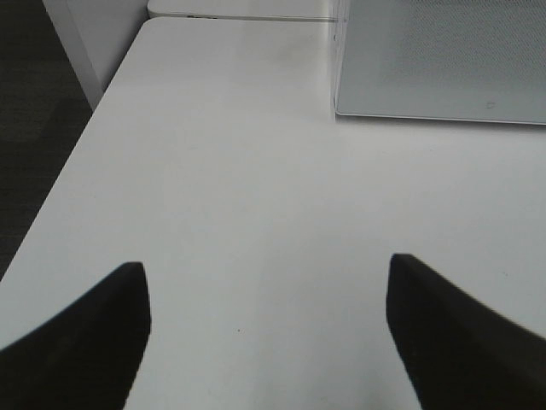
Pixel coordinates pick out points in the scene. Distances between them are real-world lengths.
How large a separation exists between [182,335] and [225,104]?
0.313 metres

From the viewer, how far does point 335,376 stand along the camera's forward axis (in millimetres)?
330

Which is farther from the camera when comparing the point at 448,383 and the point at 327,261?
the point at 327,261

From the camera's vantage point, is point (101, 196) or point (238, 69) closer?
point (101, 196)

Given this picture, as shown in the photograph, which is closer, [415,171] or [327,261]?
[327,261]

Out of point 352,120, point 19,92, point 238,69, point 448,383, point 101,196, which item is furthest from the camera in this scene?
point 19,92

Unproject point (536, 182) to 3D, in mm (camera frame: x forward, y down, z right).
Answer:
(456, -4, 284)

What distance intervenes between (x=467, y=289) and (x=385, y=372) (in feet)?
0.364

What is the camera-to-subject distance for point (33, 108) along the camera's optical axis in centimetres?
171.2

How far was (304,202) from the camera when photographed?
44.8 centimetres

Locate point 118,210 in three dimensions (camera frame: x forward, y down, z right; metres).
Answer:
(0.445, 0.025, -0.161)

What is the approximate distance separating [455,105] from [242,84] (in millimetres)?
277

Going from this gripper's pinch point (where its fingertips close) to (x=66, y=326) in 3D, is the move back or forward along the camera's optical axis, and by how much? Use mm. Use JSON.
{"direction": "back", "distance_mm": 36}

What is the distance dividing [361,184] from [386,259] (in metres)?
0.095

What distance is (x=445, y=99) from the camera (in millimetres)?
486

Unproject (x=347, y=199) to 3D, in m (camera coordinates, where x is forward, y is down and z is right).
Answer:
(0.449, 0.014, 0.081)

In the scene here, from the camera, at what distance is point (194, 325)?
36.0 centimetres

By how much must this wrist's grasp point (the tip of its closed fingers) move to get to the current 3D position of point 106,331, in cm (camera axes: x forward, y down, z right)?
(-2.8, 0.0, -3.6)

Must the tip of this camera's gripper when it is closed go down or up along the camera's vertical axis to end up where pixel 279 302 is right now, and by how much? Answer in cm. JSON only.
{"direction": "down", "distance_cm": 7.1}

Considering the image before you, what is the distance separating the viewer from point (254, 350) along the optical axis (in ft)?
1.131

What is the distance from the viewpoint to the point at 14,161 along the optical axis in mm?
1511

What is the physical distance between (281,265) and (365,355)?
106mm

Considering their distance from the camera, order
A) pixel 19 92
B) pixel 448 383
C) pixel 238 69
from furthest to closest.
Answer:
pixel 19 92 → pixel 238 69 → pixel 448 383

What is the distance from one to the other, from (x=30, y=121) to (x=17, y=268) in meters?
1.475

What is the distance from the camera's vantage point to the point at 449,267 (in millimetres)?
391

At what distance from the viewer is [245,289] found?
15.03 inches

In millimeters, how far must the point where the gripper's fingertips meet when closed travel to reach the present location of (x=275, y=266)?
279
